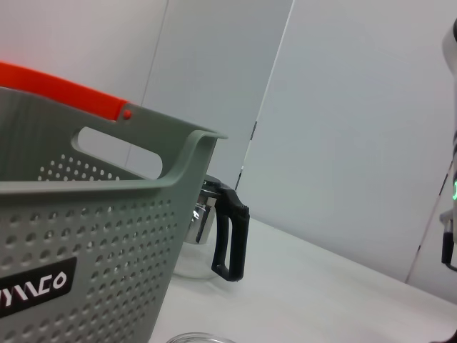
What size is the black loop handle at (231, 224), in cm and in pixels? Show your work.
Actual span ≈ 10.8 cm
Edge pixels: (228, 280), (233, 190)
Span in the image = √((233 − 228)² + (280 − 190)²) = 90 px
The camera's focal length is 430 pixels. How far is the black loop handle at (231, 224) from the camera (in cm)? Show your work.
Depth = focal length × actual span / span in the image = 430 × 10.8 / 90 = 51.6 cm
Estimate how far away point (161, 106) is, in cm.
66.4
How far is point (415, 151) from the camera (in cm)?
81.9
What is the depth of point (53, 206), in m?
0.211
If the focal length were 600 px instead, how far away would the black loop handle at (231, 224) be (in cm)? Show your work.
Depth = focal length × actual span / span in the image = 600 × 10.8 / 90 = 72.0 cm
